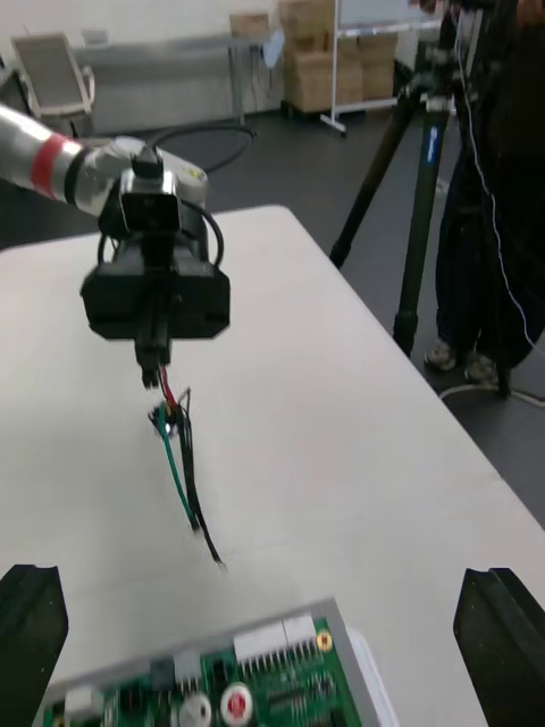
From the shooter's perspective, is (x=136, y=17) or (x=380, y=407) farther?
(x=136, y=17)

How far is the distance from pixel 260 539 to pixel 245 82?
4.98 metres

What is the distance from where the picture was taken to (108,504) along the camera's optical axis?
1.686ft

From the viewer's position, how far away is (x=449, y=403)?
1657mm

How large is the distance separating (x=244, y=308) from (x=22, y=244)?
8.418ft

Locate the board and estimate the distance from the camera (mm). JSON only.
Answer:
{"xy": [227, 682], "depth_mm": 247}

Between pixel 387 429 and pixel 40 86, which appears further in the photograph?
pixel 40 86

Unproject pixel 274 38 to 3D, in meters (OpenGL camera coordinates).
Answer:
(0.074, 3.052, -4.121)

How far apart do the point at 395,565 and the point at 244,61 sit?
5023mm

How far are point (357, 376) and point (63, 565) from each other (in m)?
0.44

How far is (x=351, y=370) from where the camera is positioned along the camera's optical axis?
0.67 metres

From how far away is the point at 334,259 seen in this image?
1276 mm

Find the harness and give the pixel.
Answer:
(187, 464)

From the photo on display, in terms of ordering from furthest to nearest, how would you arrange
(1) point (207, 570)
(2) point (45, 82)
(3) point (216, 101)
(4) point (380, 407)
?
(3) point (216, 101) > (2) point (45, 82) > (4) point (380, 407) > (1) point (207, 570)

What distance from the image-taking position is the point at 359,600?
1.378 ft

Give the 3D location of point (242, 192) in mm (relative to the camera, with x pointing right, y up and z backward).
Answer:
(-175, 1266, -3272)

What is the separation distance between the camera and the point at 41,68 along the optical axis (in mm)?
3502

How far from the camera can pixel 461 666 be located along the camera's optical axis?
377 mm

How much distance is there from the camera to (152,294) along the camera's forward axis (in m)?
0.35
